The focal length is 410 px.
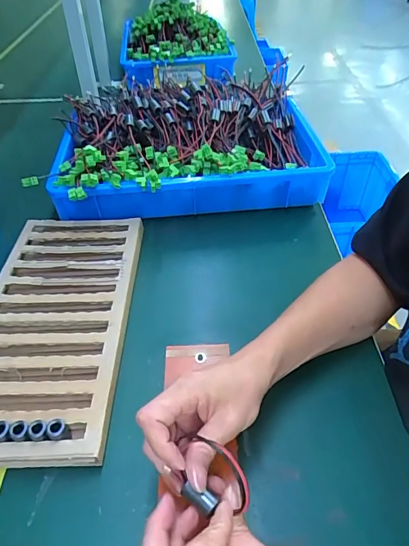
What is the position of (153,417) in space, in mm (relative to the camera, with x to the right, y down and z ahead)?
(-39, 111, 313)

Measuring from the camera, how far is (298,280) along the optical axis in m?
0.553

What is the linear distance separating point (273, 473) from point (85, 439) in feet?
0.587

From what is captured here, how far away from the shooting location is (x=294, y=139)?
2.381 feet

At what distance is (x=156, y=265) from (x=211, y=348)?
162 millimetres

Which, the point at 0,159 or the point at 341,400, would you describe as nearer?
the point at 341,400

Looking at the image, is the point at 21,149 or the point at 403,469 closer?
the point at 403,469

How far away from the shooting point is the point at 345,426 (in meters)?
0.415

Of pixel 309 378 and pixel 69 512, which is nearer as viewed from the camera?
pixel 69 512

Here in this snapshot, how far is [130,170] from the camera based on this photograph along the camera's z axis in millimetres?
593

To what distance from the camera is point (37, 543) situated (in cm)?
34.0

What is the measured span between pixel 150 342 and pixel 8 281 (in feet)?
0.675

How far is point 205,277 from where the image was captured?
1.872 ft

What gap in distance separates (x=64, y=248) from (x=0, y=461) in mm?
289

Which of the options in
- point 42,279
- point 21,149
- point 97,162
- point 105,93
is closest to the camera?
point 42,279

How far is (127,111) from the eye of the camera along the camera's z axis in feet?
2.260

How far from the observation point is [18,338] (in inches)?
18.29

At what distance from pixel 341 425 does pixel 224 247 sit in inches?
11.79

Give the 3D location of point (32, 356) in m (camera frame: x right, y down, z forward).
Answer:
(-0.189, 0.092, 0.447)

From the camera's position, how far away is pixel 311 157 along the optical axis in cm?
67.4

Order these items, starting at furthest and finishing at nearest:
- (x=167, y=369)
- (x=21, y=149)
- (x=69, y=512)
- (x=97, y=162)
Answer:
(x=21, y=149) → (x=97, y=162) → (x=167, y=369) → (x=69, y=512)

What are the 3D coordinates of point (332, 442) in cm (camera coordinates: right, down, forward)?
(12.7, 16.9, 40.6)

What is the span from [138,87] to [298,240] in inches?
16.34
